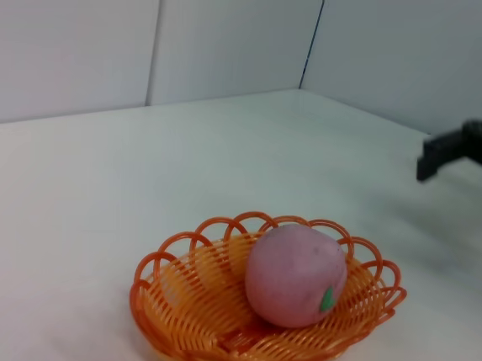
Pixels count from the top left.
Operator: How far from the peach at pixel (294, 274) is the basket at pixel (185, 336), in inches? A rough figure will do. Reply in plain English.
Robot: As the crow flies, the basket at pixel (185, 336) to the peach at pixel (294, 274) is 3 in.
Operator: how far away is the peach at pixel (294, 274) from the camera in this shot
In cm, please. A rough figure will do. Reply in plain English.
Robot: The distance from the camera to the peach at pixel (294, 274) is 28 cm.
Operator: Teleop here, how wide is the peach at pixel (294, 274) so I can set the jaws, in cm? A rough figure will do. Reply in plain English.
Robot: To grasp the peach at pixel (294, 274), the gripper must open about 6 cm.
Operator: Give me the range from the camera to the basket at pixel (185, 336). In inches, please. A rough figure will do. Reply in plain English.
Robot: In this image, the depth of the basket at pixel (185, 336) is roughly 11 in.
